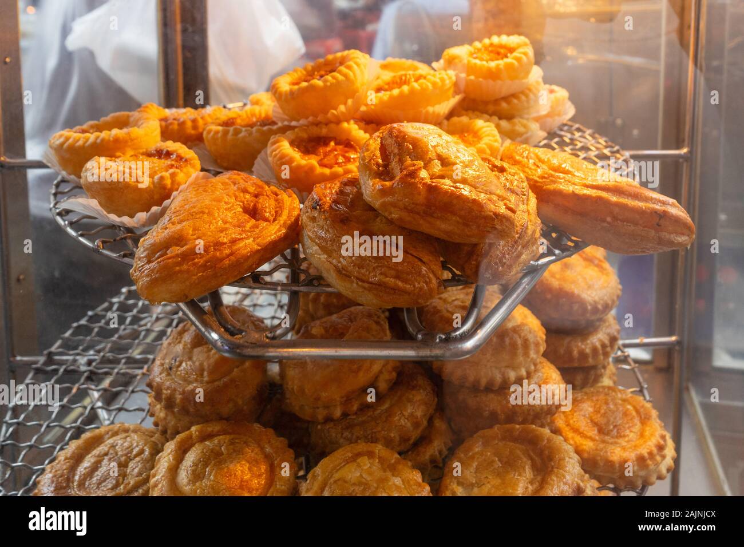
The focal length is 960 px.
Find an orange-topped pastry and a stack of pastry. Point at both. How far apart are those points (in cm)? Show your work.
Orange-topped pastry: pixel (225, 463), depth ≈ 53.8 cm
Stack of pastry: pixel (580, 317), depth ≈ 63.6 cm
Offset in the image plane ≈ 23.2 cm
Depth offset = 63.6 - 53.8 = 9.8 cm
Straight-line distance = √(offset in the image plane² + depth offset²) = √(23.2² + 9.8²) = 25.2 cm
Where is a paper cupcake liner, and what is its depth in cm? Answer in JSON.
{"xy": [126, 221], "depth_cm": 56.2}
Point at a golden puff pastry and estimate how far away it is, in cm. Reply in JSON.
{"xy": [600, 203], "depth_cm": 51.5}
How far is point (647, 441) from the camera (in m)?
0.598
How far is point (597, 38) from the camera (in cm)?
75.4
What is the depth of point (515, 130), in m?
0.650
